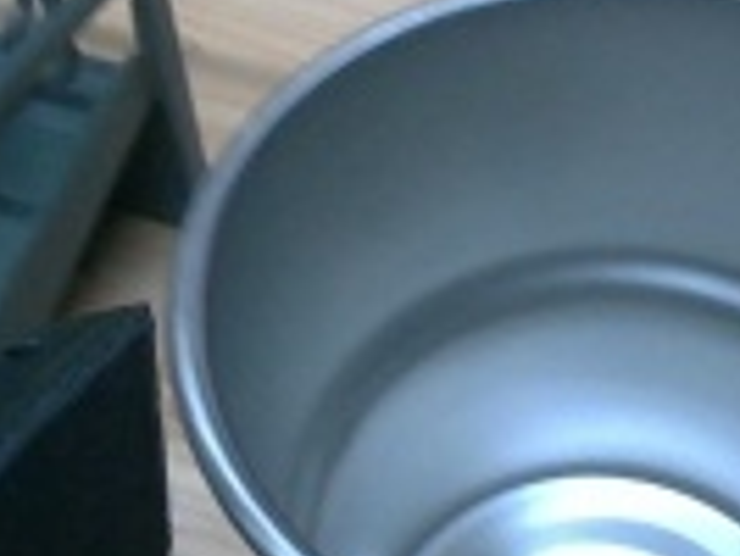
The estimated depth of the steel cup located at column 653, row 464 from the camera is 15.2 cm.
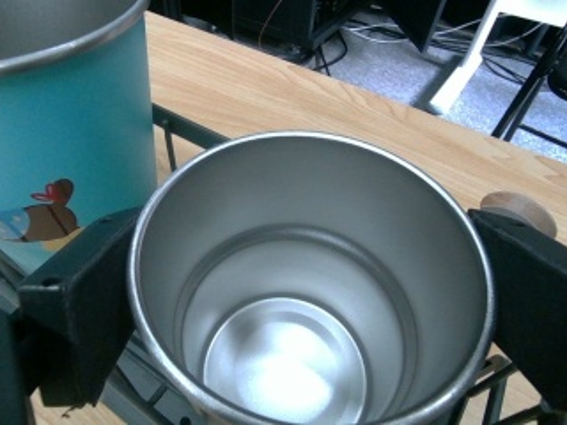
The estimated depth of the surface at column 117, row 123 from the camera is 10.6 cm.
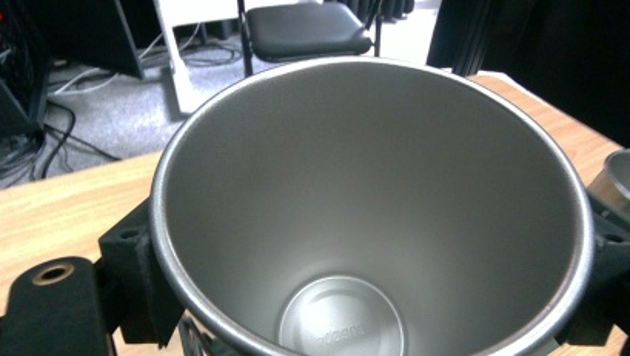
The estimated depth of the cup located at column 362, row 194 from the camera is 11.9 cm.
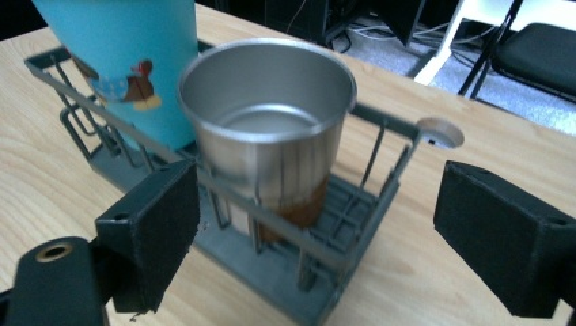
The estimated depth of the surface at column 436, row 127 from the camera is 33.3 cm.
